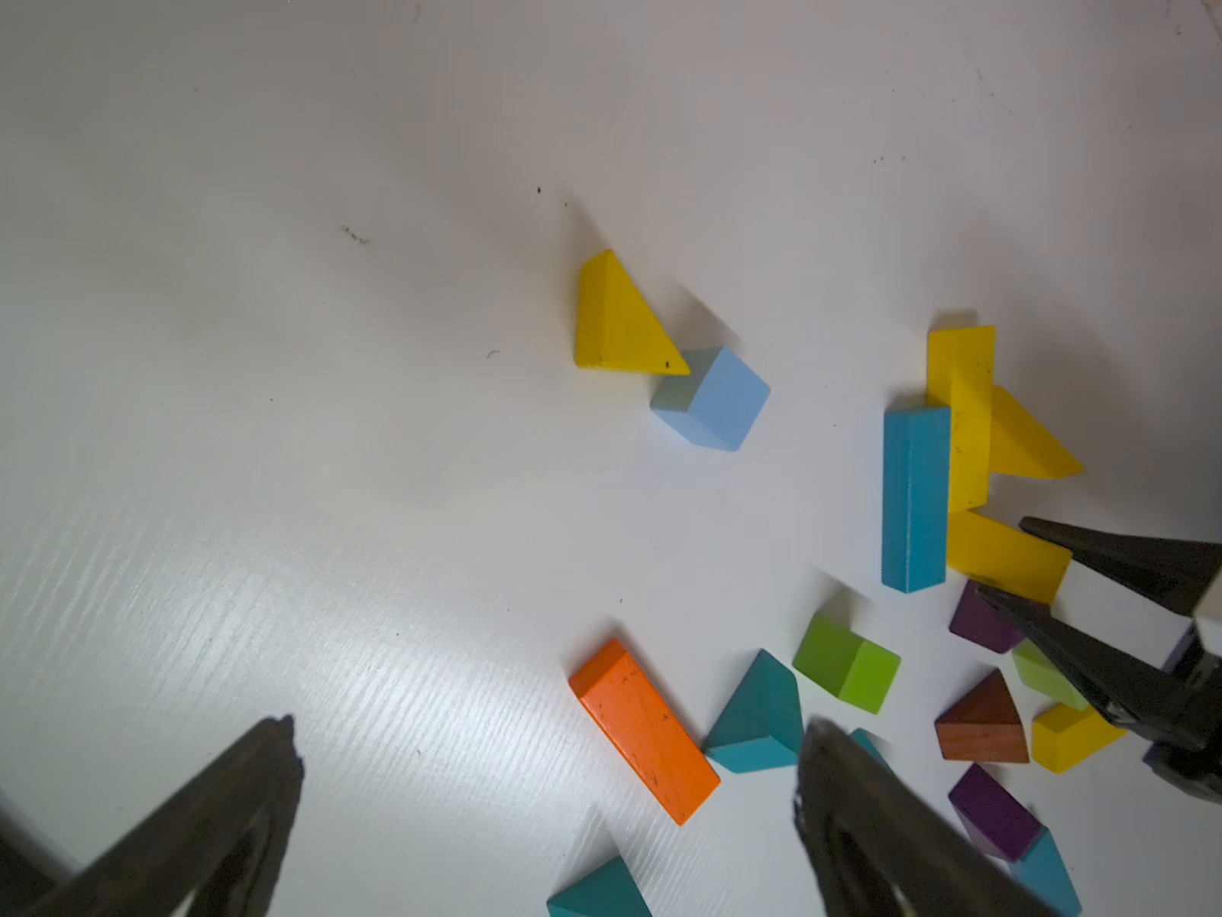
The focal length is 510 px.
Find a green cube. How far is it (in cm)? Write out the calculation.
Location: (851, 666)
Opposite edges: (831, 692), (860, 637)
Size in the image = √((860 - 831)² + (692 - 637)²) = 62 px
True size ≈ 2.8 cm
Distance = focal length · true size / size in the image = 510 · 2.8 / 62 = 23.0 cm
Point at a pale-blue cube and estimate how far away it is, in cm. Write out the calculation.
Location: (709, 403)
Opposite edges: (684, 376), (751, 426)
Size in the image = √((751 - 684)² + (426 - 376)²) = 84 px
True size ≈ 3.3 cm
Distance = focal length · true size / size in the image = 510 · 3.3 / 84 = 20.0 cm
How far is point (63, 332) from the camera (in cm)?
16.2
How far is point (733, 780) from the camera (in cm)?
26.9
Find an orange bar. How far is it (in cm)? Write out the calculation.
Location: (618, 695)
Opposite edges: (621, 753), (671, 713)
Size in the image = √((671 - 621)² + (753 - 713)²) = 64 px
True size ≈ 2.8 cm
Distance = focal length · true size / size in the image = 510 · 2.8 / 64 = 22.3 cm
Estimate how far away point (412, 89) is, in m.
0.183
